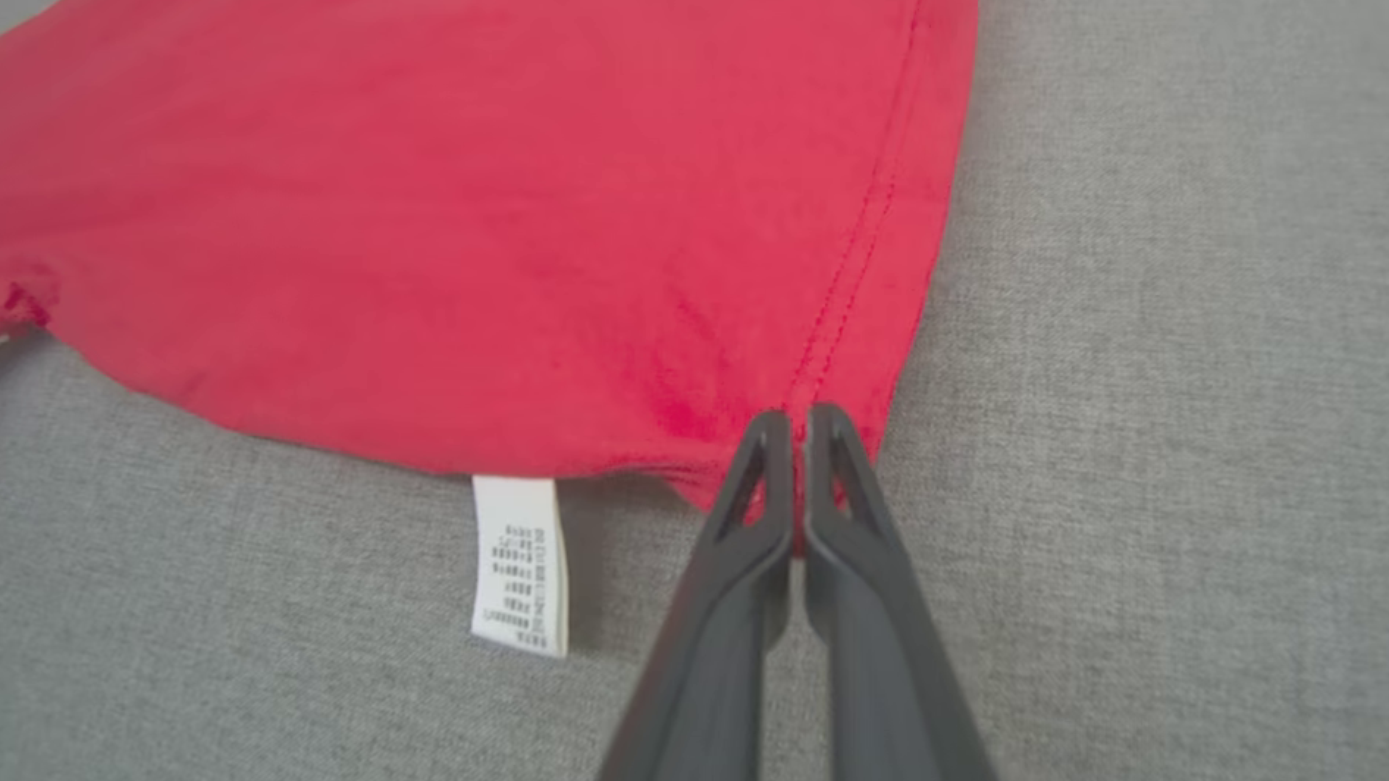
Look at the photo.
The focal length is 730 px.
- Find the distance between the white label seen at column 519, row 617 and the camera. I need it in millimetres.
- 129 millimeters.
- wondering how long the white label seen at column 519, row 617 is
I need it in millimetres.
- 30 millimeters.
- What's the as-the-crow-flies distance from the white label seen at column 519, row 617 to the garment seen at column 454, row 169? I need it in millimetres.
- 128 millimeters.
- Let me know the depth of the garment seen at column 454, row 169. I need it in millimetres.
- 198 millimeters.
